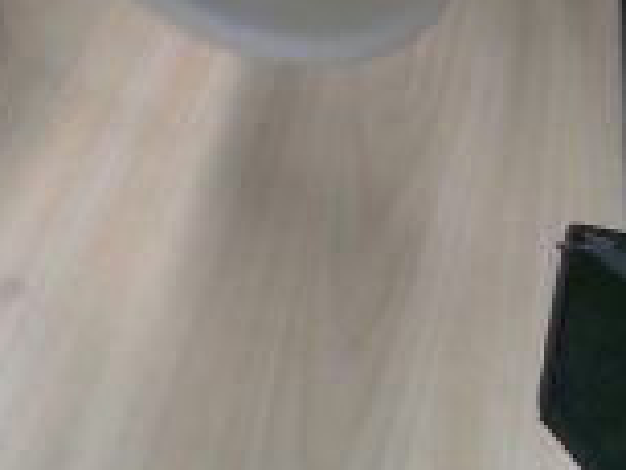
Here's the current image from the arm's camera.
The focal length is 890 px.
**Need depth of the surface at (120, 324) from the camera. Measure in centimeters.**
It's about 20.1 cm away.

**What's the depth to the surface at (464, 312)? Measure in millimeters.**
Looks like 235 mm.

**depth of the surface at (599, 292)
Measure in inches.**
3.8 in or so.

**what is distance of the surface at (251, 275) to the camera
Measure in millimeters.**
Around 221 mm.

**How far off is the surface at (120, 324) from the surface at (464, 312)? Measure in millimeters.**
Roughly 87 mm.

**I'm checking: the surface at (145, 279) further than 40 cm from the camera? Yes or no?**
no

